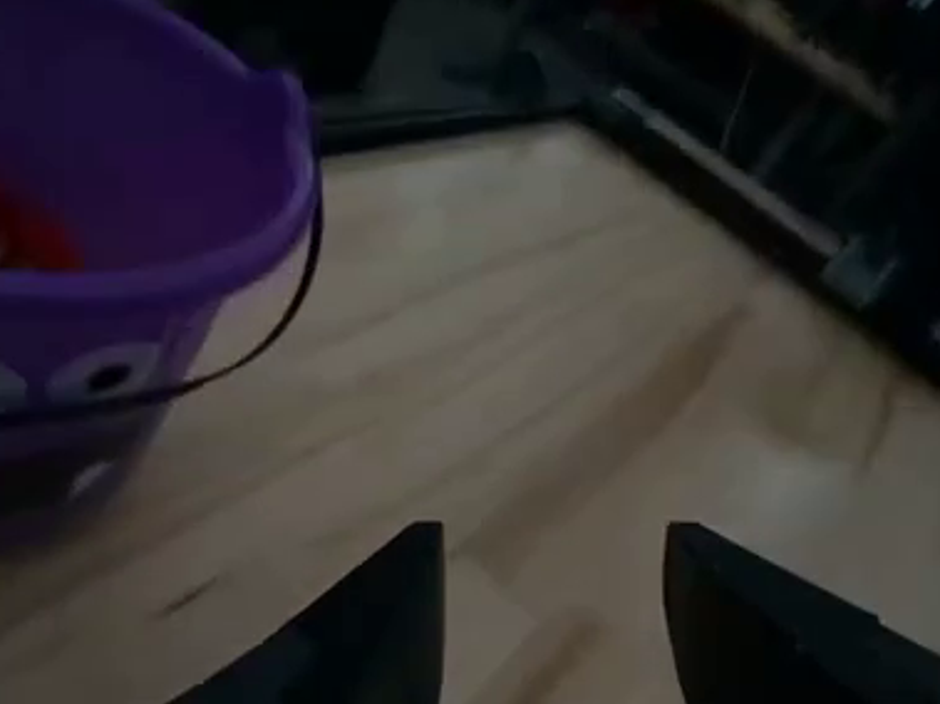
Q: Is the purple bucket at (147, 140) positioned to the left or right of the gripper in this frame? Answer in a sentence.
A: For the purple bucket, it's left.
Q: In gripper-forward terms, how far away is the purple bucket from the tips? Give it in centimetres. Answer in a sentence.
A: I'd say 17.6 cm.
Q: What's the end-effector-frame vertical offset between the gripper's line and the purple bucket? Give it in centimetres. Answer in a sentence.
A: The purple bucket is 5.4 cm up.
